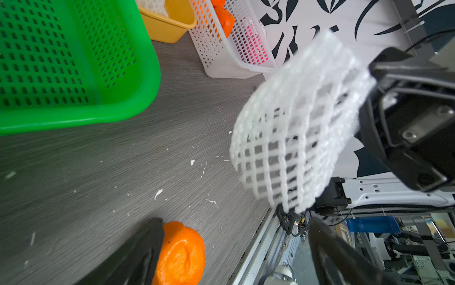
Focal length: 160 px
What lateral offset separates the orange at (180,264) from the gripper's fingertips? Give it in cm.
5.2 cm left
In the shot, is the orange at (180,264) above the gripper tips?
no
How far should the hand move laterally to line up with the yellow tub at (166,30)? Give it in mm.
119 mm left
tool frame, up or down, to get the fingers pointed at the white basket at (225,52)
up
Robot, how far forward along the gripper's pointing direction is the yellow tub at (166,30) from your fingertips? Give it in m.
about 0.279 m
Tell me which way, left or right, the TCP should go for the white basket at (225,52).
left
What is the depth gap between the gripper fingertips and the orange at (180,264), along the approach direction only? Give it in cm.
about 2.8 cm
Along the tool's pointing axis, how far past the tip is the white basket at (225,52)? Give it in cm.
about 29.2 cm
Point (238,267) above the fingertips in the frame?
no
